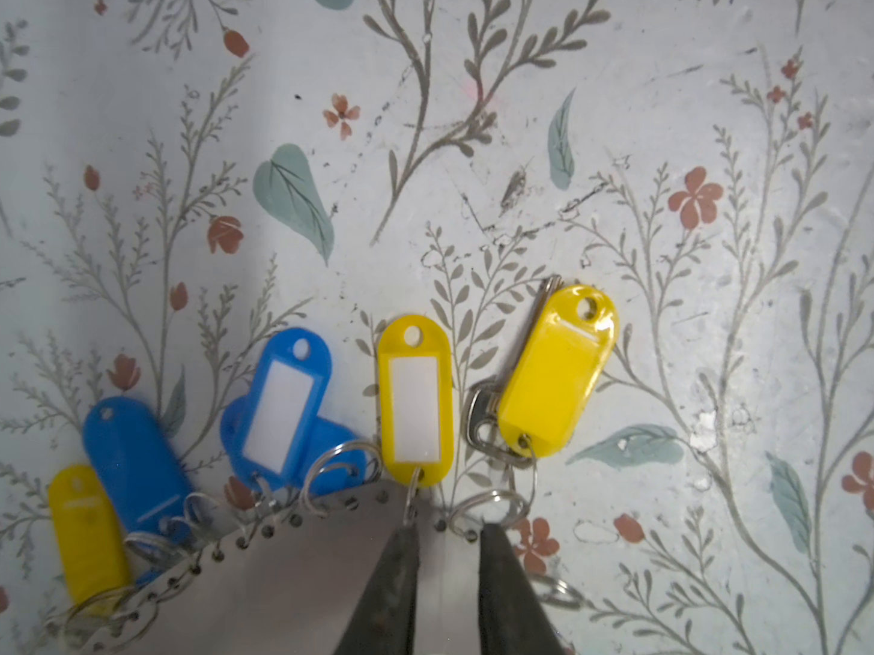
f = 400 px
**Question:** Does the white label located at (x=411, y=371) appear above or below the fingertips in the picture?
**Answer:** In the picture, the white label located at (x=411, y=371) is above the fingertips.

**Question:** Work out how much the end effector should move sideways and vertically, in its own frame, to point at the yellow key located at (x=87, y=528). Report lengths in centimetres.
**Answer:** The in-plane displacement from the gripper axis to the yellow key located at (x=87, y=528) amounts to 11.9 cm to the left and 3.2 cm down.

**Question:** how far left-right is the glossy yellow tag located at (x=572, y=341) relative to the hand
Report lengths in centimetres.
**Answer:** Probably 3.6 cm to the right.

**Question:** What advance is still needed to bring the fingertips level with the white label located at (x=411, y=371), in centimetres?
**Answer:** 4.1 cm in the pointing direction.

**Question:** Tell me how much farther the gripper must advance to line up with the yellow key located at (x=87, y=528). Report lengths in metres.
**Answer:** The yellow key located at (x=87, y=528) is 0.031 m ahead.

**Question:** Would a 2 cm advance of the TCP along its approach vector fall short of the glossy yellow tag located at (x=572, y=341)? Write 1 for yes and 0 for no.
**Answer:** 1

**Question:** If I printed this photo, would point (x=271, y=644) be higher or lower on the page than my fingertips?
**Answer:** Point (x=271, y=644) is lower in the photo.

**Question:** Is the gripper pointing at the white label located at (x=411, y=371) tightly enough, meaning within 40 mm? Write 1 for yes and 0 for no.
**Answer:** 1

